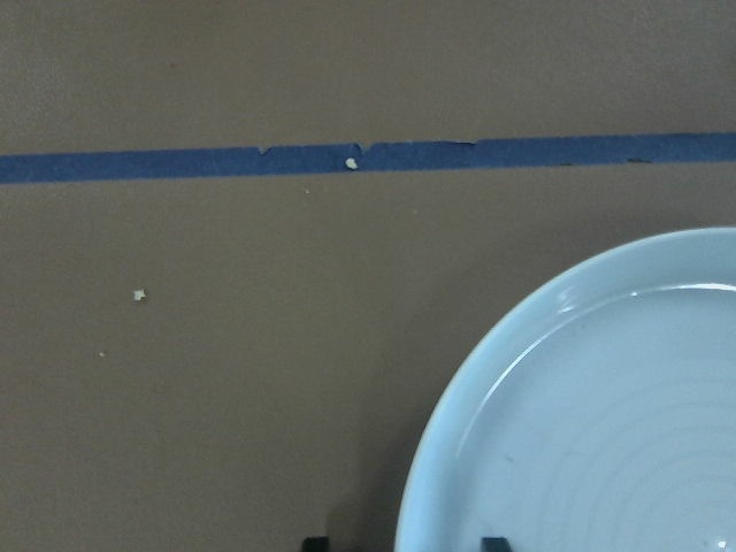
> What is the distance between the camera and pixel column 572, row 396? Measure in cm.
15.4 cm
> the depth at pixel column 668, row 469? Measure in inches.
6.0 in
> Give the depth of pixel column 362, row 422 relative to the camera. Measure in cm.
16.1 cm
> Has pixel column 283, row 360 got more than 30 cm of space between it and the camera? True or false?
False
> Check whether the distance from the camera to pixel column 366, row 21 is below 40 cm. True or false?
True
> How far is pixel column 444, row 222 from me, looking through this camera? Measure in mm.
169 mm
